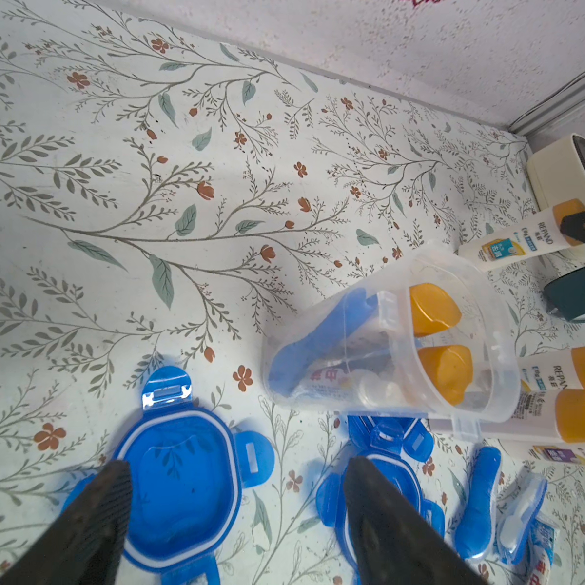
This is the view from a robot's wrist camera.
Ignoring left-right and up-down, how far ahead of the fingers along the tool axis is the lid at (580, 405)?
104 mm
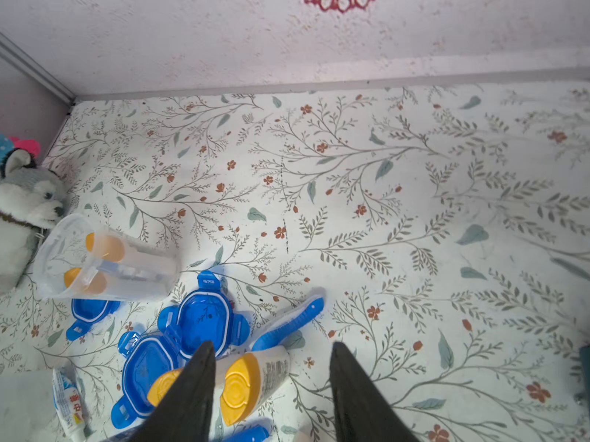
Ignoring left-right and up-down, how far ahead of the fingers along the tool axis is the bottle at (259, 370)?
60 mm
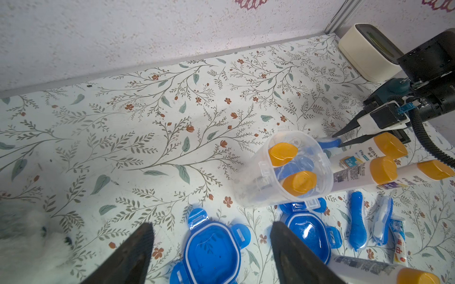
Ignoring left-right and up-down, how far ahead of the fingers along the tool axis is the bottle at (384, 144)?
169 mm
